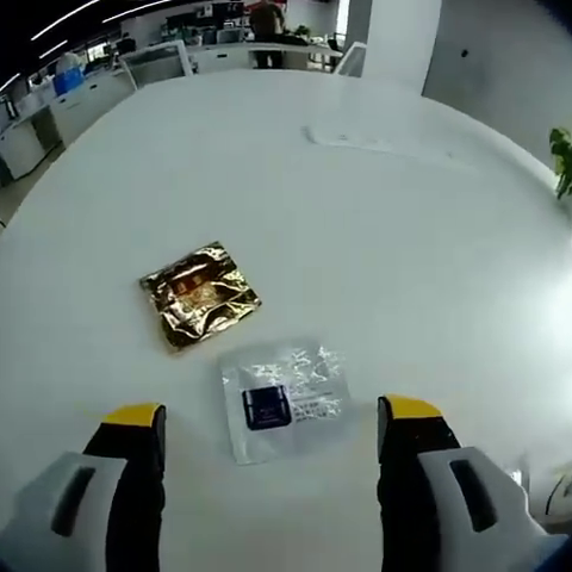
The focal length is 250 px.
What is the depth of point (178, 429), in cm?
11.4
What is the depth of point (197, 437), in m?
0.11
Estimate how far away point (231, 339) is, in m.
0.14
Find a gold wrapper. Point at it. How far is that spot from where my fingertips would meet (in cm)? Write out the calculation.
Where the fingertips would meet: at (264, 382), depth ≈ 12.4 cm
Gold wrapper: at (201, 294), depth ≈ 15.6 cm
Forward = object depth - fingertip depth = 15.6 - 12.4 = 3.2 cm
Right of the fingertips ≈ -4.0 cm
Down from the fingertips ≈ -4.4 cm
Distance = sqrt(forward^2 + right^2 + down^2) = sqrt(3.2^2 + (-4.0)^2 + (-4.4)^2) = 6.8 cm
